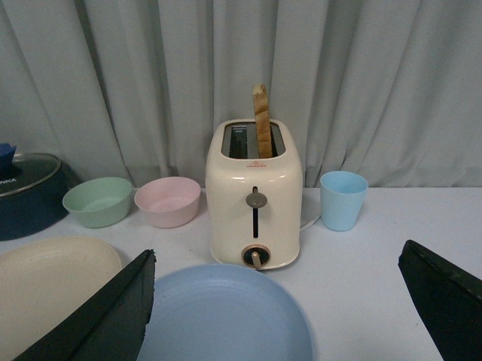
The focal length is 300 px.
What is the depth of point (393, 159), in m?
0.573
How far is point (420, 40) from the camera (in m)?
0.462
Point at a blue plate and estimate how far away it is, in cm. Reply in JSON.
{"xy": [223, 312], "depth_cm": 37.0}
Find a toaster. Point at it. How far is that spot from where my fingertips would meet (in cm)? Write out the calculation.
Where the fingertips would meet: pixel (264, 251), depth ≈ 10.0 cm
Toaster: pixel (253, 192), depth ≈ 35.4 cm
Forward = object depth − fingertip depth = 35.4 − 10.0 = 25.4 cm
Right of the fingertips ≈ 0.6 cm
Down from the fingertips ≈ -1.3 cm
Total distance = √(forward² + right² + down²) = √(25.4² + 0.6² + (-1.3)²) = 25.4 cm
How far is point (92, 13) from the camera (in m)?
0.456
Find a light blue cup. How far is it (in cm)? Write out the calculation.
Pixel: (342, 195)
Opposite edges: (344, 171), (344, 230)
Span in pixels = 230 − 171 = 59 px
Real span ≈ 9.9 cm
Distance from the camera = focal length × real span ÷ span in pixels = 300 × 9.9 ÷ 59 = 50.3 cm
